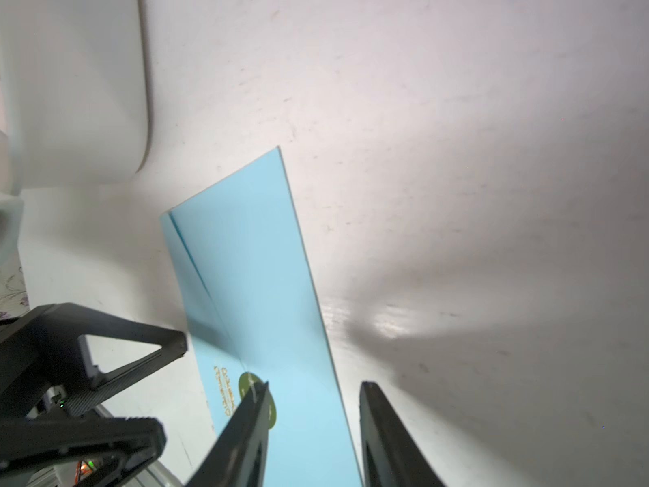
Comparing pixel [275, 102] with pixel [456, 186], the object at greater depth is pixel [275, 102].
The depth at pixel [539, 211] is 7 cm.
Of pixel [500, 56] and pixel [340, 400], the one in front from the camera's view is pixel [500, 56].
Relative to the camera, pixel [186, 239] sits at a depth of 16 cm.
